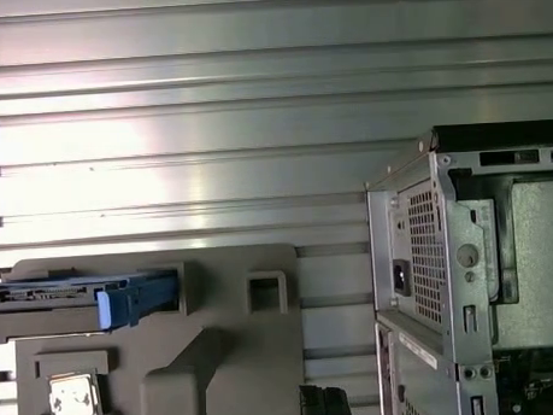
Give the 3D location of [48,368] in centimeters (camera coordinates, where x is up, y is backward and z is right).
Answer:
(-11.9, -35.1, -16.8)

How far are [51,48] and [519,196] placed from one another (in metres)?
0.359

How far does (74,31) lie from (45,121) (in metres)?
0.075

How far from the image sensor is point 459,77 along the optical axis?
0.382 meters

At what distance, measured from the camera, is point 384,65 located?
0.383m

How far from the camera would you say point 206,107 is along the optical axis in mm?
382

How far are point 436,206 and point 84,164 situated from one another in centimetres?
28.2

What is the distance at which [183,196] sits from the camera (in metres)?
0.377

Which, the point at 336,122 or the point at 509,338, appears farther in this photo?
the point at 336,122

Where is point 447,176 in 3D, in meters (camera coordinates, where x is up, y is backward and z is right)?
(0.013, -0.206, 0.075)

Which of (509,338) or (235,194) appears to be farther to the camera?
(235,194)

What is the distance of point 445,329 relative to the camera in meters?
0.205

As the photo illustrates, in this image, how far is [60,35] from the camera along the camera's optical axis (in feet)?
1.272

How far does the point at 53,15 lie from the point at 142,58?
80 millimetres

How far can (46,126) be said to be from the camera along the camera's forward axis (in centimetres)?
38.2

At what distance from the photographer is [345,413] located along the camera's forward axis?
0.137 meters

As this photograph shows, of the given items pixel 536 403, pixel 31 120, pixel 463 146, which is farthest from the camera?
pixel 31 120

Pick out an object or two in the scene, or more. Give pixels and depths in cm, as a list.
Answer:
- grey fixture plate (233, 342): 36.2 cm
